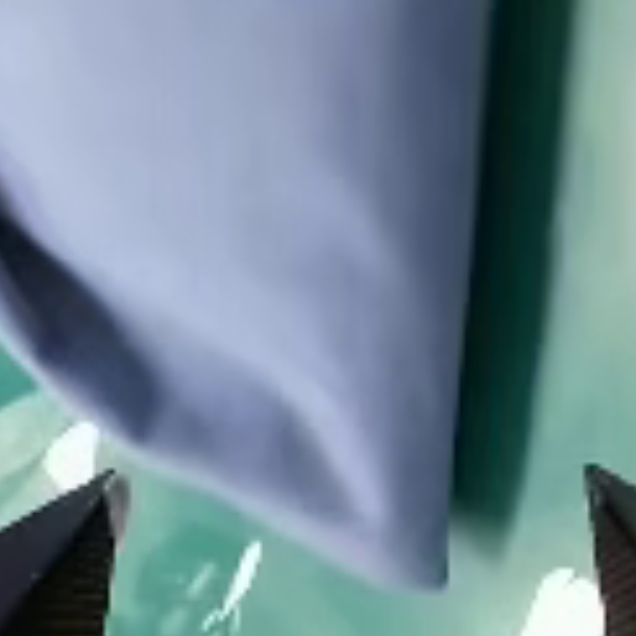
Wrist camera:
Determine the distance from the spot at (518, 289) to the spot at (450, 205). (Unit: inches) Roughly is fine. 1 in
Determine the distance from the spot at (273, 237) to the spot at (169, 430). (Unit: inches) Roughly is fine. 3 in
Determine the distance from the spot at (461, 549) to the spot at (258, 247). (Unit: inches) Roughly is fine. 3 in
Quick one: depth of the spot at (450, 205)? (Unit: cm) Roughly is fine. 23 cm
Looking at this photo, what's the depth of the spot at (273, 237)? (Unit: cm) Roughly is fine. 25 cm
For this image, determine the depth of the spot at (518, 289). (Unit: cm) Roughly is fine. 24 cm
